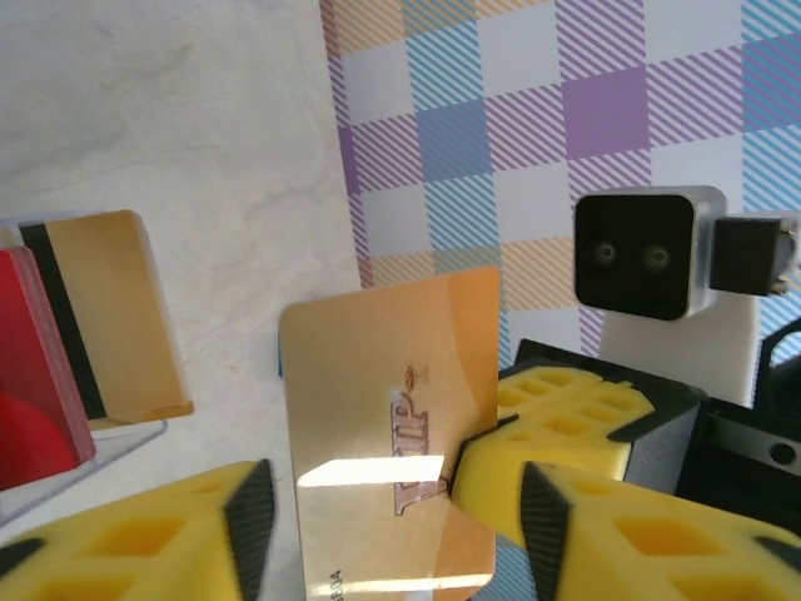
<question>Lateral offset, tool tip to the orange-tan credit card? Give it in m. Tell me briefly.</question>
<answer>Probably 0.002 metres left.</answer>
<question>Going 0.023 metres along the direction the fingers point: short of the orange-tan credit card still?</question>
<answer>no</answer>
